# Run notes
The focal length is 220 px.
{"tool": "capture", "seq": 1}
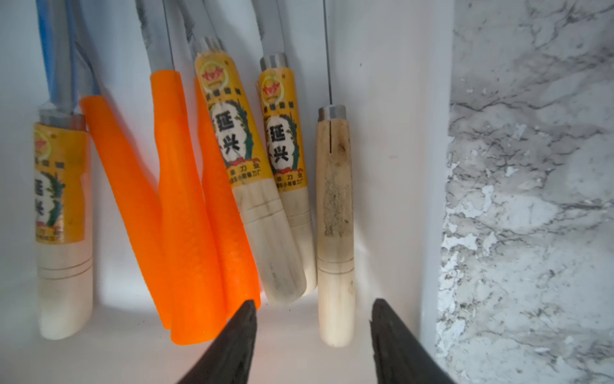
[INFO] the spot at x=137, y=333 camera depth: 152 millimetres
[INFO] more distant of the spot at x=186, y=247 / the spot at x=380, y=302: the spot at x=186, y=247
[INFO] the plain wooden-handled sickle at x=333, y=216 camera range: 120 millimetres
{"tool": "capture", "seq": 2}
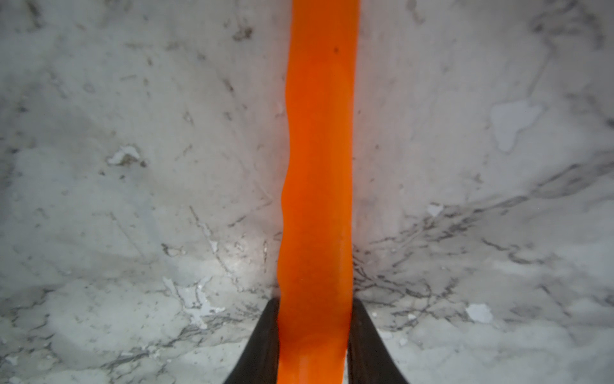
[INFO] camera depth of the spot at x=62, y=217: 80 millimetres
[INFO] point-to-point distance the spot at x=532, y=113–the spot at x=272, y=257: 96 millimetres
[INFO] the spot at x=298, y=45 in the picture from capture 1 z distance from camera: 131 millimetres
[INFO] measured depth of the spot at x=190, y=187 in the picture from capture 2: 75 millimetres
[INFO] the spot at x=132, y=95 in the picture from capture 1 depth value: 134 millimetres
